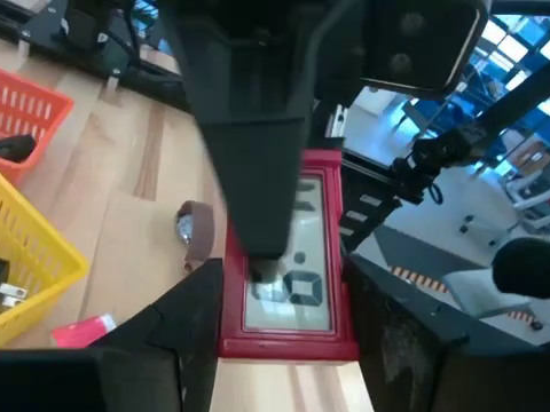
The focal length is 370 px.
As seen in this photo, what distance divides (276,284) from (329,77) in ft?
0.353

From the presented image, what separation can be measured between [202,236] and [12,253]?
0.483 ft

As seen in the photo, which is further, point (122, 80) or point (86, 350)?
point (122, 80)

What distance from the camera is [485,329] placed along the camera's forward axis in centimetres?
6.6

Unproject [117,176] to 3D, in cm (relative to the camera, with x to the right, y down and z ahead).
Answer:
(-16.0, -3.0, 36.6)

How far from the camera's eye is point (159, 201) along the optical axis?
371mm

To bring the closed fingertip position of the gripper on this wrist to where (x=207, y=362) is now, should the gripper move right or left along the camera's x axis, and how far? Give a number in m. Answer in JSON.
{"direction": "left", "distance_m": 0.018}

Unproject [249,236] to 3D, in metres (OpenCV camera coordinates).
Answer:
(-0.007, 0.008, 0.094)

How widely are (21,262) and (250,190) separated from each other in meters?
0.208

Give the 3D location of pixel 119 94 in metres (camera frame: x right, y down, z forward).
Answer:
(-0.207, -0.149, 0.481)

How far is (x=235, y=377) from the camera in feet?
0.906

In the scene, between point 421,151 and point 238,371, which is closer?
point 238,371

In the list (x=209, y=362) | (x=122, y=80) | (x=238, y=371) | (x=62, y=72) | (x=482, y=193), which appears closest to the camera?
(x=209, y=362)

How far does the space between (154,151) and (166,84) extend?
139 mm

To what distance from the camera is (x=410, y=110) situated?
4.031 m

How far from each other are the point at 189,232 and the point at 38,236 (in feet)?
0.485

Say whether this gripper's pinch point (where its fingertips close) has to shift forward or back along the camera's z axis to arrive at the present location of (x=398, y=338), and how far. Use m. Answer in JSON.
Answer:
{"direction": "back", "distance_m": 0.035}

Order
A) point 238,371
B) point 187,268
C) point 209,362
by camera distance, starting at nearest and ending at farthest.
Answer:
1. point 209,362
2. point 238,371
3. point 187,268

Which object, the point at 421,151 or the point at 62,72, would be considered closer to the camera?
the point at 62,72

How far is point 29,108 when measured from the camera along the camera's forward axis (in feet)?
1.041

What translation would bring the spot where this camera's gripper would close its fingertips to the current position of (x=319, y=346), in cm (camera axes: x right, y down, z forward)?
(0.7, 1.4, -1.8)

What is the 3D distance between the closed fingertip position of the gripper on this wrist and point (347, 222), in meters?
0.636

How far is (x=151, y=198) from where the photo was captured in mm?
370

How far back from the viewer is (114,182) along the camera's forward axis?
0.357 metres

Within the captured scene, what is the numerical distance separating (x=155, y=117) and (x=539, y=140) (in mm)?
4140

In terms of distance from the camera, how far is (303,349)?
9.0 cm

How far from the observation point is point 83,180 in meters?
0.339
